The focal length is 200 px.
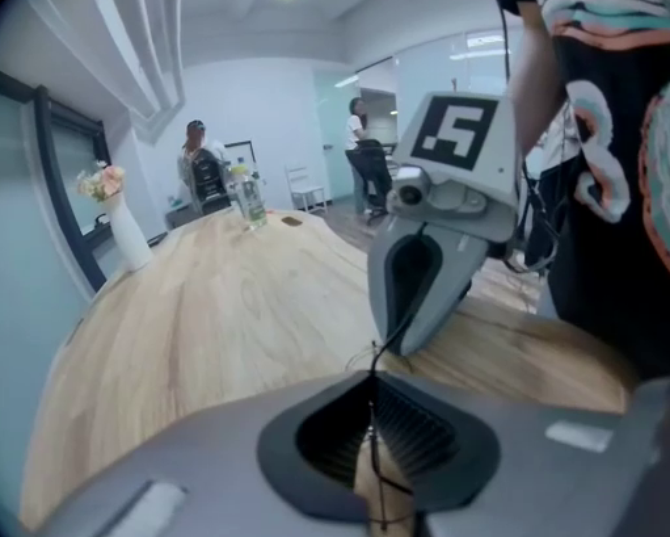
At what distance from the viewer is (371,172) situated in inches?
76.03

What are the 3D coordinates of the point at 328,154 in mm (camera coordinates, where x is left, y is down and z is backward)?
(164, -2011, -3272)

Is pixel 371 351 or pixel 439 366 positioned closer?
pixel 439 366

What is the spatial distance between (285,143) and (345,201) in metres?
1.468

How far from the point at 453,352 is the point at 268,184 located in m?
3.370

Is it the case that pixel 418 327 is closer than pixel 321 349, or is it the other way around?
pixel 418 327

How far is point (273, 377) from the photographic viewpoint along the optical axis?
0.168m

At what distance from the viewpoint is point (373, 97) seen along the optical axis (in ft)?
10.266

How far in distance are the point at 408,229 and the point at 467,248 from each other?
0.158ft

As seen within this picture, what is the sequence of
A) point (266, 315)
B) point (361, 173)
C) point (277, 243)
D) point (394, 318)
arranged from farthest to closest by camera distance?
1. point (361, 173)
2. point (277, 243)
3. point (266, 315)
4. point (394, 318)

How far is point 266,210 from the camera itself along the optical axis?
76.0cm

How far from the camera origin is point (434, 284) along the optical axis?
11.9cm

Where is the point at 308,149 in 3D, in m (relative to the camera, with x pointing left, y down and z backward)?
(0.485, -1.983, -3.077)

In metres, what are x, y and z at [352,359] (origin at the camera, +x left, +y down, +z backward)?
(-0.014, 0.082, -0.170)

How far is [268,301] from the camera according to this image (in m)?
0.268

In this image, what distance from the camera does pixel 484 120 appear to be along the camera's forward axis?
82mm

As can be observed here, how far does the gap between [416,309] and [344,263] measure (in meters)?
0.202

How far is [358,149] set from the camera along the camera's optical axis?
1.838m

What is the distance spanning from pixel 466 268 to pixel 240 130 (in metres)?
3.412

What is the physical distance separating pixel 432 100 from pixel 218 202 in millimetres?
2181

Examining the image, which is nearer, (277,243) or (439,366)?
(439,366)

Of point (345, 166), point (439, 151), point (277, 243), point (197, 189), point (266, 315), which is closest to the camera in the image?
point (439, 151)

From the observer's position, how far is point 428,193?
120 millimetres
